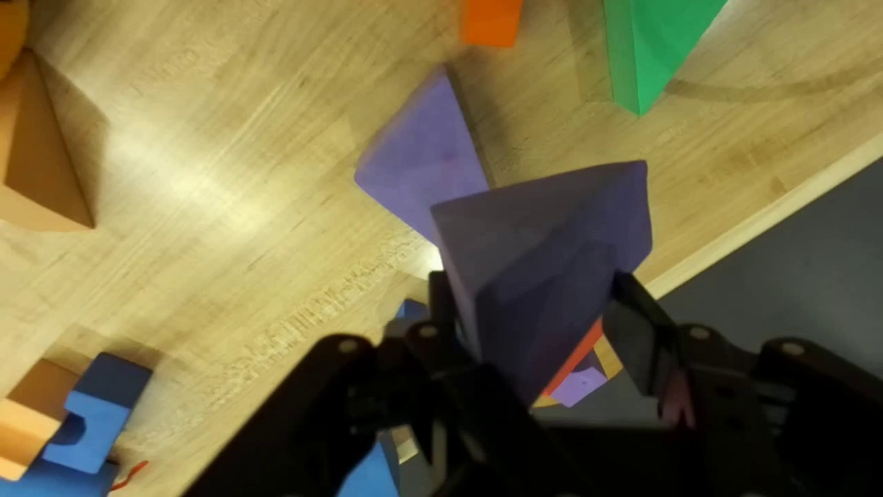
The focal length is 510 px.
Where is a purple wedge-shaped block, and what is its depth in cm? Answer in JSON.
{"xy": [418, 170], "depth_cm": 27.0}
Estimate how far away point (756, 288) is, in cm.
162.3
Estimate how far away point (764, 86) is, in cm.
30.5
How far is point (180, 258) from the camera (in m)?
0.326
